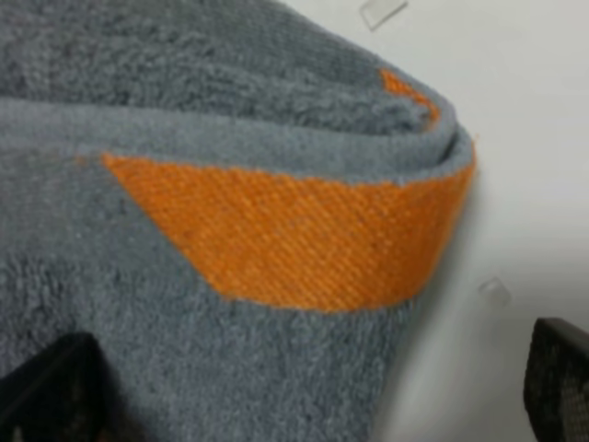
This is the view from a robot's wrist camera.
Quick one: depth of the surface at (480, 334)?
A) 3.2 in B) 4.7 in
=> B
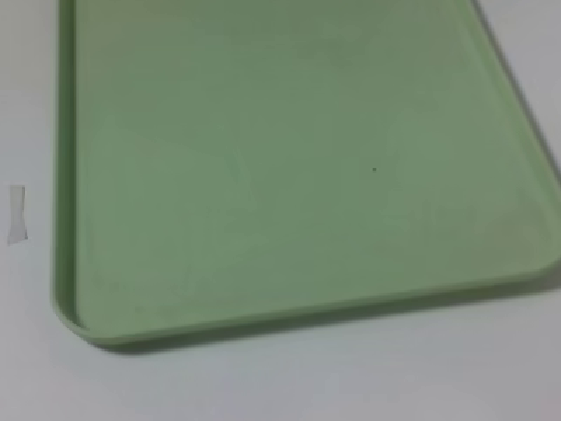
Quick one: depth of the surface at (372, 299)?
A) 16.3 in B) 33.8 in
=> A
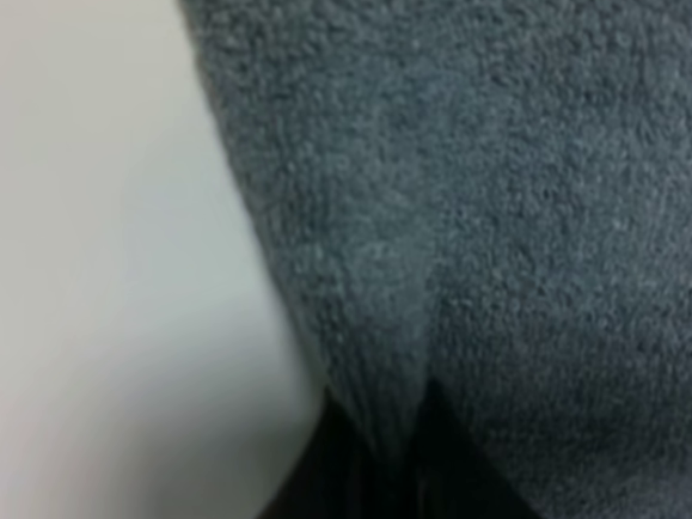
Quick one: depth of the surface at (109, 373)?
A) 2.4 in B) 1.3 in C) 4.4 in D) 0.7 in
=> C
